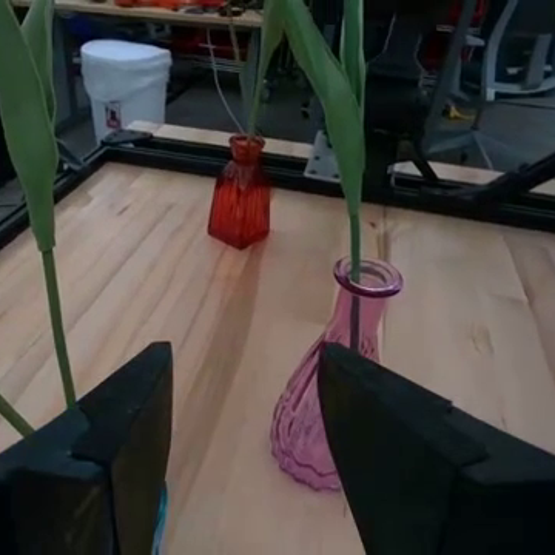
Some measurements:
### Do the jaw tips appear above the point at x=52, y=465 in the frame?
Yes.

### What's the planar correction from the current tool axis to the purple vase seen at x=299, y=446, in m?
Right by 0.048 m, down by 0.147 m.

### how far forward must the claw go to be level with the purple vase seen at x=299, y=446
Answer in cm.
16.0 cm.

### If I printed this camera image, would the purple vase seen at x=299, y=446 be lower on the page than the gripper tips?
Yes.

